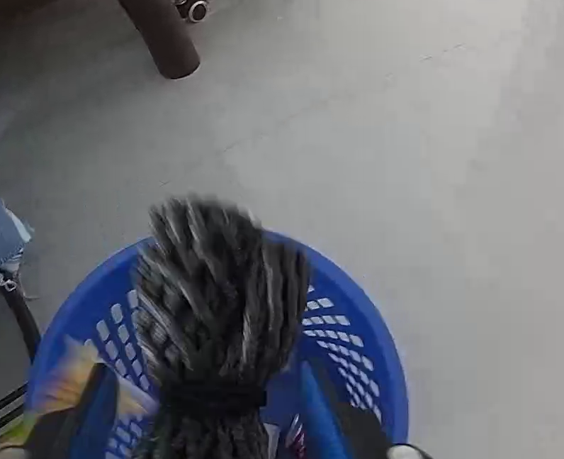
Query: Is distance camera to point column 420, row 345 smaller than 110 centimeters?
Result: yes
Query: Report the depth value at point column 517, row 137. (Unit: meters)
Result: 0.603 meters
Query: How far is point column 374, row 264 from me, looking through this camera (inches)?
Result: 21.0 inches
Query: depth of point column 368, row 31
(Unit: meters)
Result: 0.718 meters
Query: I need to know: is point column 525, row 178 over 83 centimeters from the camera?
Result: no
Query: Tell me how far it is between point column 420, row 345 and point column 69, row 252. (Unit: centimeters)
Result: 48.9 centimeters
